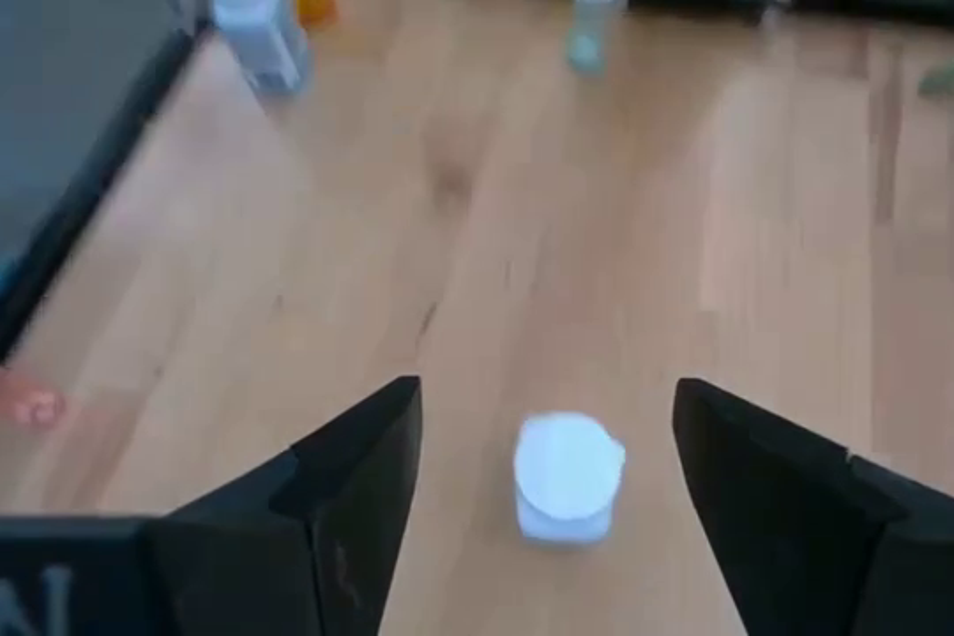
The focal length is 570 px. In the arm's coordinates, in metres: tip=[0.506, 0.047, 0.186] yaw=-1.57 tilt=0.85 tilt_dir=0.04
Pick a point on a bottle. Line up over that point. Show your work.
Bottle: at (566, 476)
Where the gripper would land: (536, 504)
Gap right in the picture ≈ 0.011 m
Gap up in the picture ≈ 0.010 m
Picture right, in the arm's axes = (cos(yaw), sin(yaw)) = (cos(-1.57), sin(-1.57)) = (0.001, -1.000)
Picture up, in the arm's axes = (-sin(yaw), cos(yaw)) = (1.000, 0.001)
Move = gap right × picture right + gap up × picture up = 0.011 × (0.001, -1.000) + 0.010 × (1.000, 0.001) = (0.010, -0.011) m
Goal = tip + move = (0.506, 0.047) + (0.010, -0.011) = (0.516, 0.036) m
Distance to move = √(0.010² + (-0.011)²) = 0.015 m
Lined up already (within 0.02 m)? 0.015 < 0.02, so yes
